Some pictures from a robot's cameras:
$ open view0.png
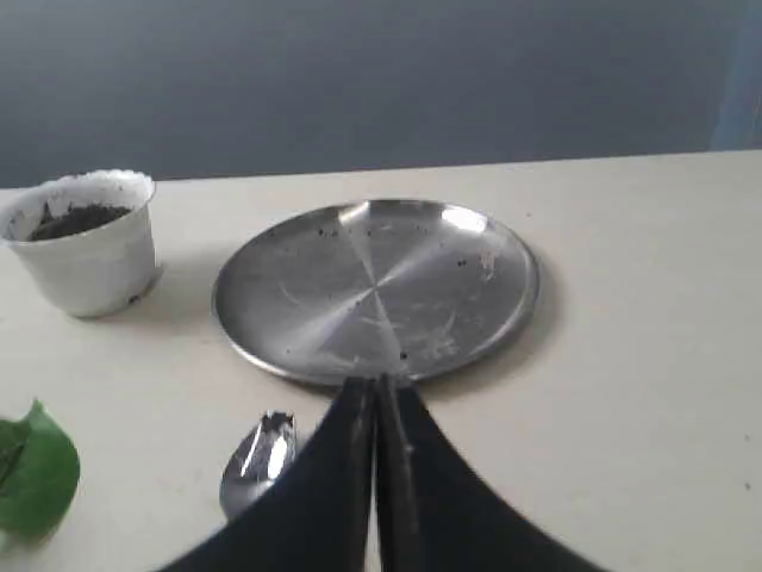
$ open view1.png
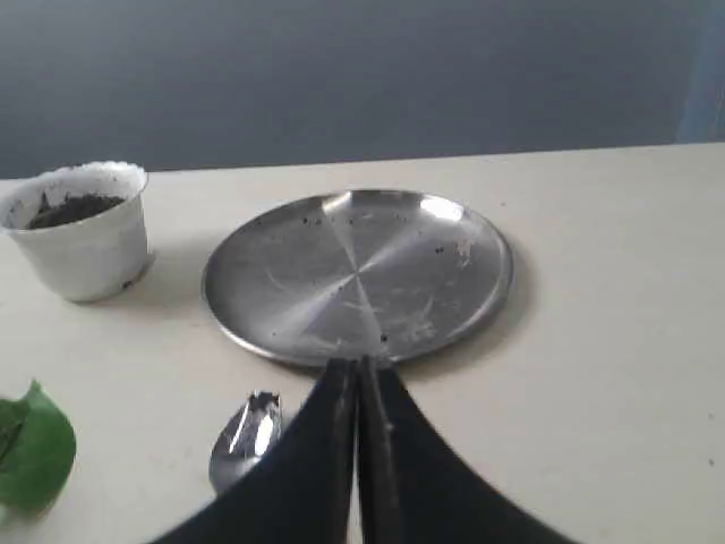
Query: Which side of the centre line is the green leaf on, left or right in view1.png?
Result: Left.
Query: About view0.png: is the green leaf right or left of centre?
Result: Left.
